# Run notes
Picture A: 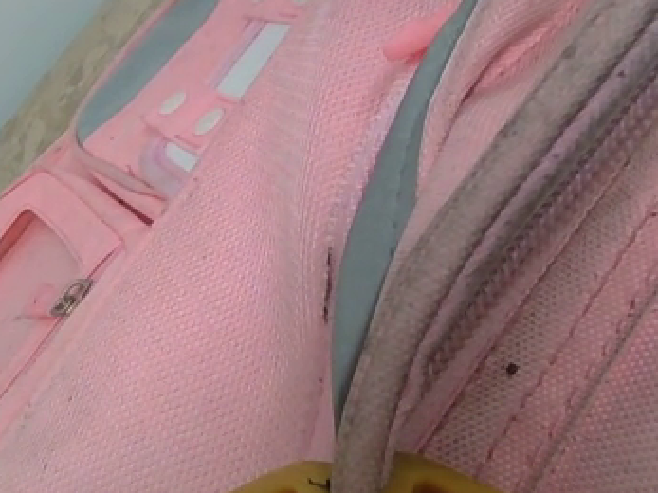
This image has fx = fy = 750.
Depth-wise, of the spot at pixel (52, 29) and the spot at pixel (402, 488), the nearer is the spot at pixel (402, 488).
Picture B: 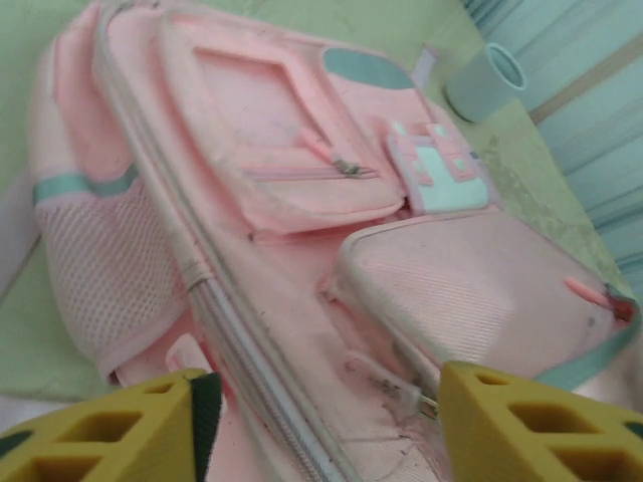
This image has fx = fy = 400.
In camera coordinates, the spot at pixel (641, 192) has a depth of 0.62 meters.
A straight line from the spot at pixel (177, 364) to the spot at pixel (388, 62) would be 0.30 meters long.
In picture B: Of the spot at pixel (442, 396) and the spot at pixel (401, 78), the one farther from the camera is the spot at pixel (401, 78).
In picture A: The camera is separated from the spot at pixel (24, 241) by 0.31 meters.
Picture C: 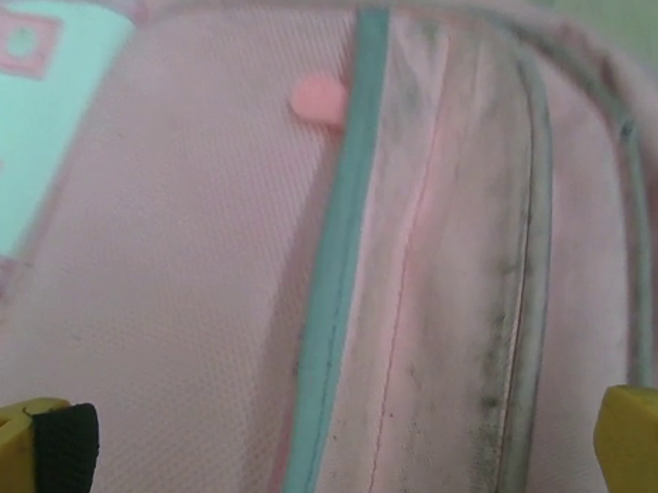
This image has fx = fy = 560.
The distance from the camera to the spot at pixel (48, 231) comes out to 0.17 meters.
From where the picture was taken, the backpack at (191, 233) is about 0.16 meters away.
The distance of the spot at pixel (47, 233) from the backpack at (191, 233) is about 0.05 meters.
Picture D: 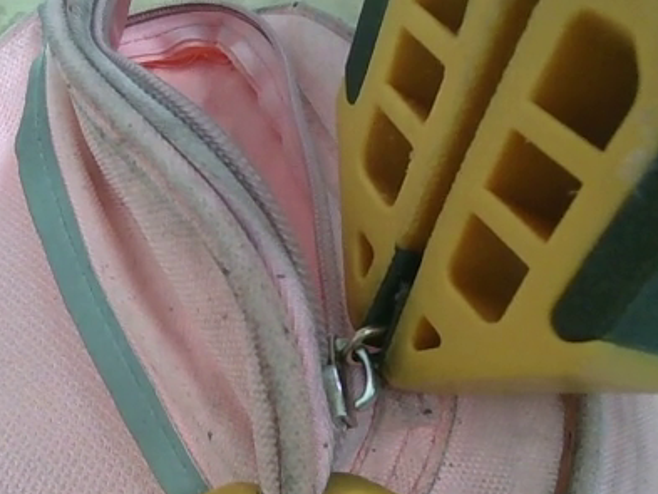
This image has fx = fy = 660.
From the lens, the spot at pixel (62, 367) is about 0.14 meters away.
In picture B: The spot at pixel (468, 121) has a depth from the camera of 0.54 meters.
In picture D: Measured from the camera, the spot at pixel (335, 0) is 0.45 meters away.
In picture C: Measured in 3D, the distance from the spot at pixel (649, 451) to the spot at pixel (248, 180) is 0.12 meters.
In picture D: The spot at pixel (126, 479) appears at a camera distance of 0.13 meters.
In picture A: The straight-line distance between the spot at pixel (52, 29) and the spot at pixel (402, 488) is 0.62 meters.
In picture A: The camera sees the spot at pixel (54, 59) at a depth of 0.62 meters.
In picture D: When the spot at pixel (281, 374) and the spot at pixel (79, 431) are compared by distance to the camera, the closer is the spot at pixel (281, 374).
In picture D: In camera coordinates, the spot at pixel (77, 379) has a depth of 0.14 meters.
